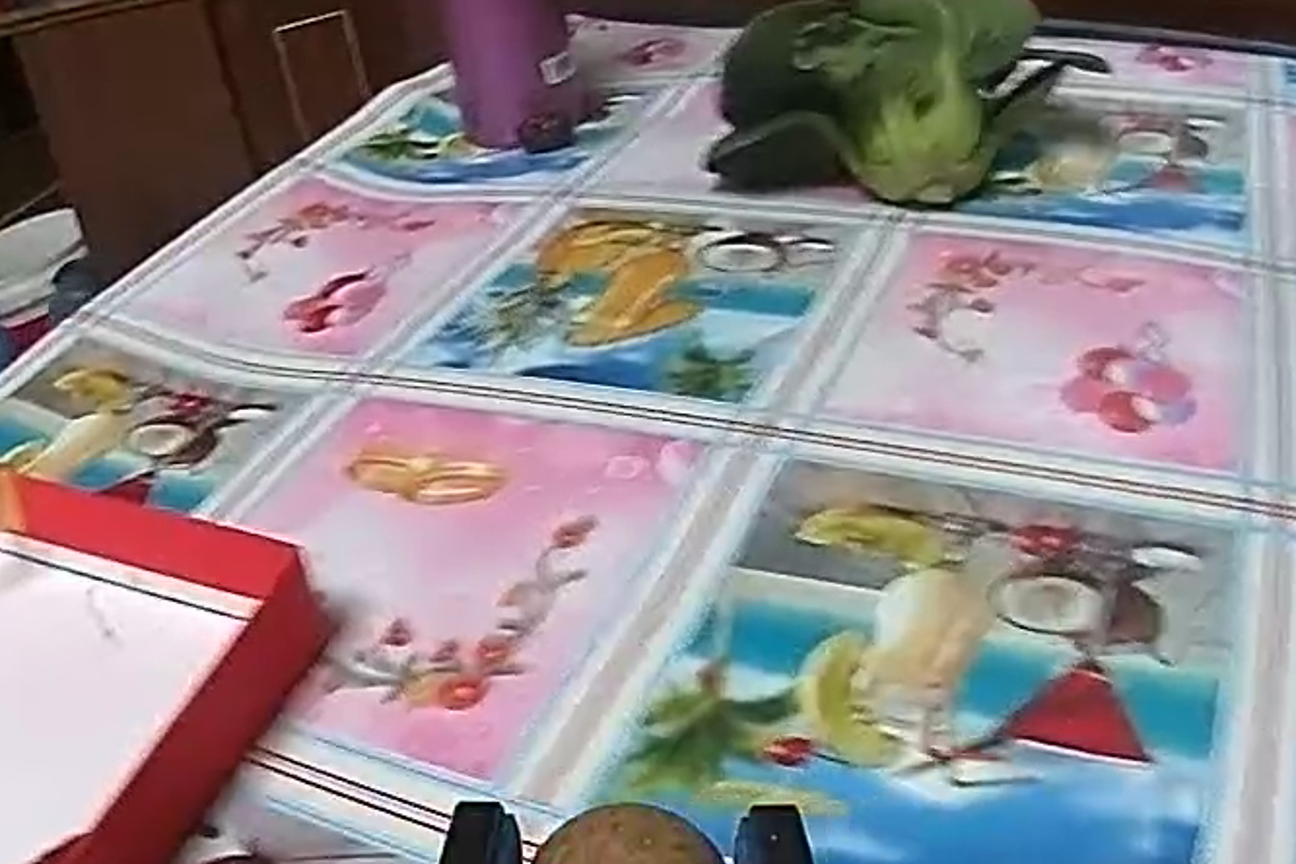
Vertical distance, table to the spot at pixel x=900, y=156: 25 millimetres.
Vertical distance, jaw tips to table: 85 millimetres.
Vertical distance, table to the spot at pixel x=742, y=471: 0 millimetres.
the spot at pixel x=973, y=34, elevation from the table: 64 millimetres.
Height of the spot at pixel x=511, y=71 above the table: 35 millimetres.
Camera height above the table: 193 millimetres.
